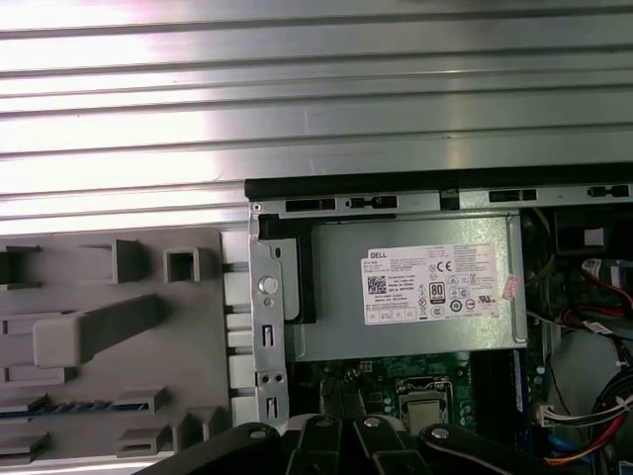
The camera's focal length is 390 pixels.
larger camera distance the grey holder seen at <120, 328> or the spot at <51, 411> = spot at <51, 411>
true distance the spot at <51, 411> to the spot at <102, 141> (centimetres) = 25.4
Euclidean the grey holder seen at <120, 328>–the spot at <434, 42> (centimetres) = 38.8
